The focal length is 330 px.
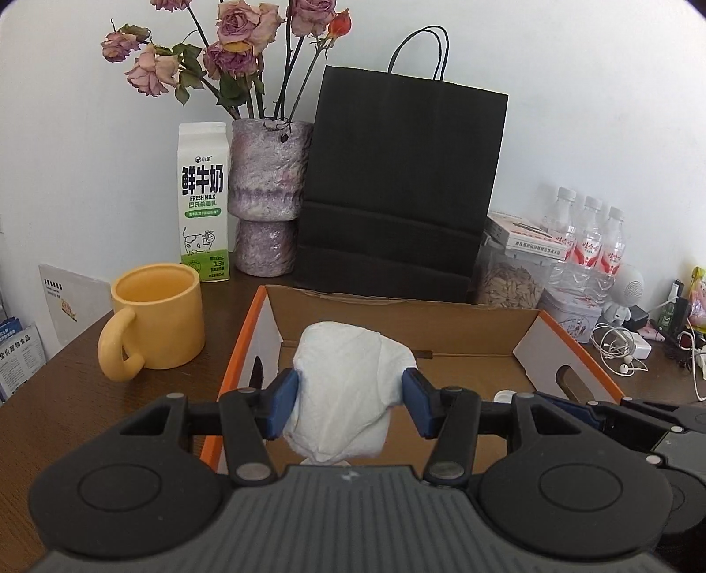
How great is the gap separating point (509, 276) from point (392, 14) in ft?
1.534

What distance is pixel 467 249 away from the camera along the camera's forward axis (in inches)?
17.07

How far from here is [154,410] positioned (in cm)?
8.0

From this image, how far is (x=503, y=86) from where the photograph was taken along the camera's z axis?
42.0 cm

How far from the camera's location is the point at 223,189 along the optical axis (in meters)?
0.414

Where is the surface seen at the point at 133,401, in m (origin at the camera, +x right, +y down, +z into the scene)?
(-0.196, 0.096, 0.237)

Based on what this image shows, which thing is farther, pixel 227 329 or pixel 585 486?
pixel 227 329

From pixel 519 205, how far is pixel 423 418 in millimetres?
514

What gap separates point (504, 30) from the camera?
1.225ft

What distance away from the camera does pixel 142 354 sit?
0.265 metres

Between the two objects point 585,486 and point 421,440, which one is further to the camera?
point 421,440

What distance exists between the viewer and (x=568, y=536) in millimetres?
34

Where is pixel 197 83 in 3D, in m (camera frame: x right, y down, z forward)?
(-0.211, -0.289, 0.348)

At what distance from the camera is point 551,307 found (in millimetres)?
441

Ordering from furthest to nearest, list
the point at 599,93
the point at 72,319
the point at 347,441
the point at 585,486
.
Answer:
the point at 72,319
the point at 599,93
the point at 347,441
the point at 585,486

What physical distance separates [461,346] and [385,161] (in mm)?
255

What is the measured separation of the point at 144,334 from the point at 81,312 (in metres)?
0.817

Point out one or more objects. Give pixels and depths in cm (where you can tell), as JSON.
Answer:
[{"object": "dark brown wooden worktop", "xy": [66, 375]}, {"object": "flat black paper bag", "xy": [402, 185], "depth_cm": 41.9}, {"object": "white-and-green milk carton", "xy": [204, 203], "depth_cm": 40.8}, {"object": "matte yellow mug", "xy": [157, 315], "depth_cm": 25.6}, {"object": "open cardboard box", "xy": [397, 320], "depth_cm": 34.6}]
